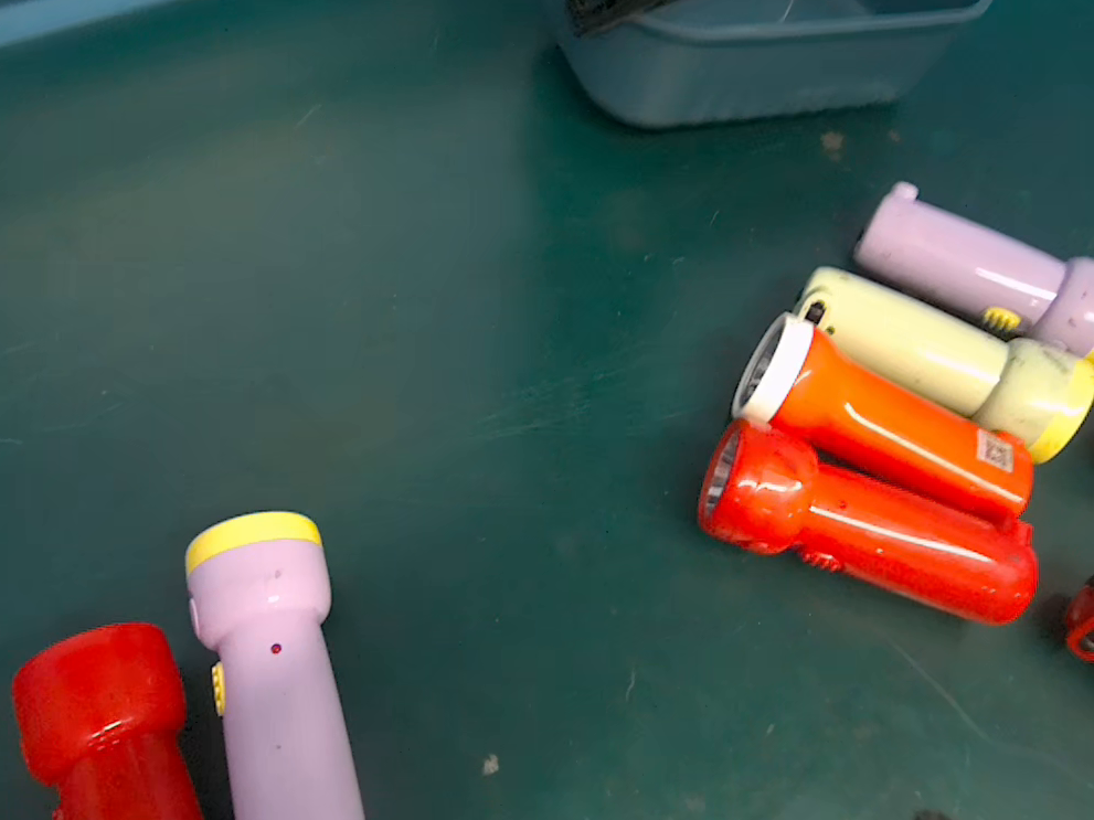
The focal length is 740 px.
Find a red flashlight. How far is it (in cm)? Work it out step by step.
Location: (776, 503)
Edge pixels: (854, 576), (888, 484)
Size in the image = √((888 − 854)² + (576 − 484)²) = 98 px
True size ≈ 3.4 cm
Depth = focal length × true size / size in the image = 740 × 3.4 / 98 = 25.7 cm
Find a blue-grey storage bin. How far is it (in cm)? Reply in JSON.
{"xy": [703, 62], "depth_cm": 35.9}
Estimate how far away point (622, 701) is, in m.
0.261
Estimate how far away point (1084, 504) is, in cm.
31.6
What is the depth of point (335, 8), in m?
0.431
